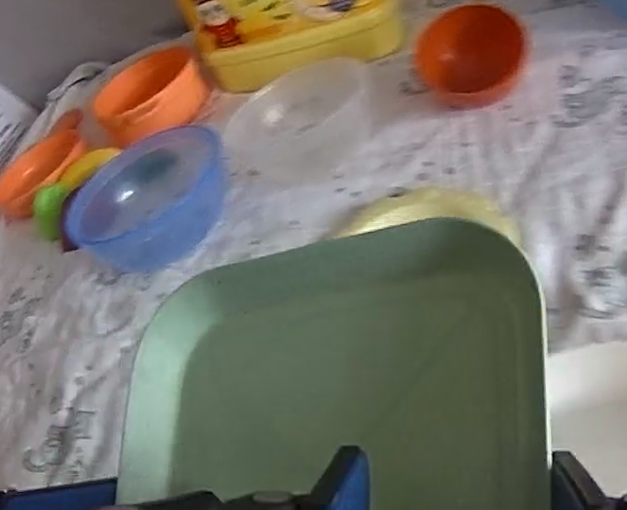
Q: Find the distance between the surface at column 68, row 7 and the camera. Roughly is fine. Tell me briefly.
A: From the lens, the surface at column 68, row 7 is about 69 cm away.
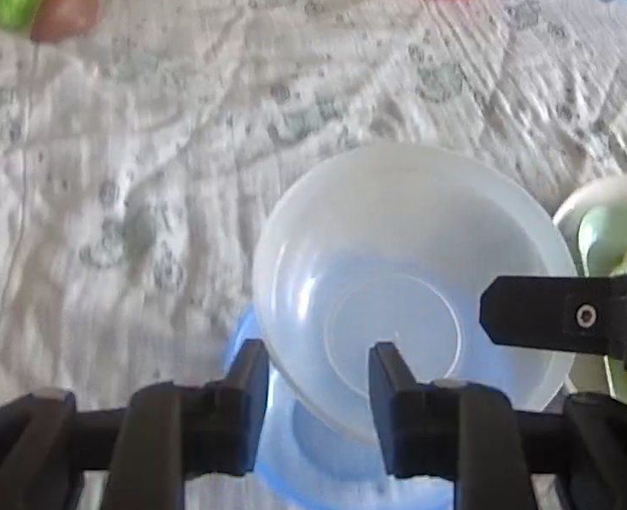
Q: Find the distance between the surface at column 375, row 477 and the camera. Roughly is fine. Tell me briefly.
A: From the lens, the surface at column 375, row 477 is about 25 cm away.
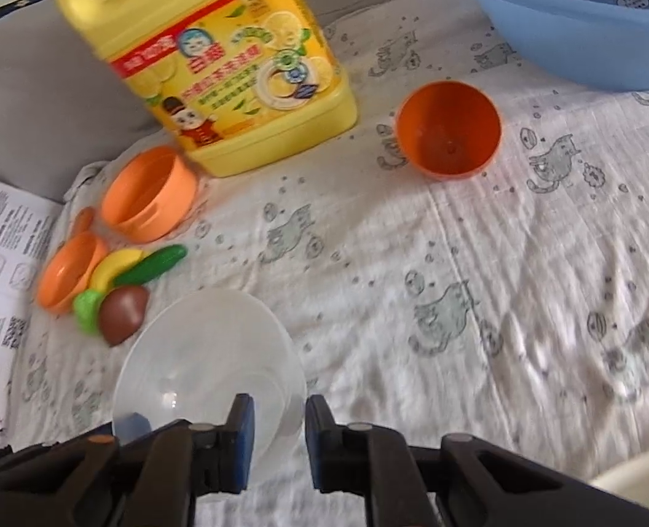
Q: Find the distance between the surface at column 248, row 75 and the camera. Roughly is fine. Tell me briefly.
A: From the lens, the surface at column 248, row 75 is about 30 cm away.
